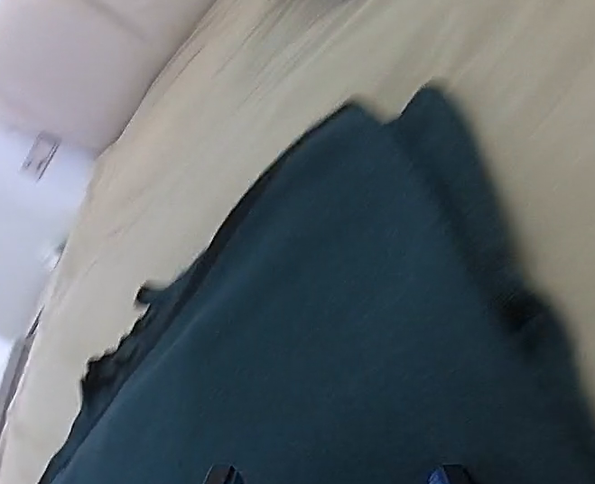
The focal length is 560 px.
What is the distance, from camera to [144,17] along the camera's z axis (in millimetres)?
1437

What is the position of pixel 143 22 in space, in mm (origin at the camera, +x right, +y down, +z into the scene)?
(-430, -625, 1444)

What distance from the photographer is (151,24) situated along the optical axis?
1452mm

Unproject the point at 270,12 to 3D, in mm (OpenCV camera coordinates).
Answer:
(-32, -251, 574)

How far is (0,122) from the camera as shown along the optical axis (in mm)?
1687

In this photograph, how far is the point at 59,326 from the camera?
1.853 ft

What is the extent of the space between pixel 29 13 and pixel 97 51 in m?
0.253

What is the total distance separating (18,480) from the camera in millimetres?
404

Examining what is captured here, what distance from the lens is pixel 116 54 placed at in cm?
149.1

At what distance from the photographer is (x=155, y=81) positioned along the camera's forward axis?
4.772 feet

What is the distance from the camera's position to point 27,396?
21.75 inches

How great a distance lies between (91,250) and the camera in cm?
63.7

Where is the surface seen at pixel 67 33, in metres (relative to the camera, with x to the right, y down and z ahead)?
(-0.661, -0.621, 1.449)
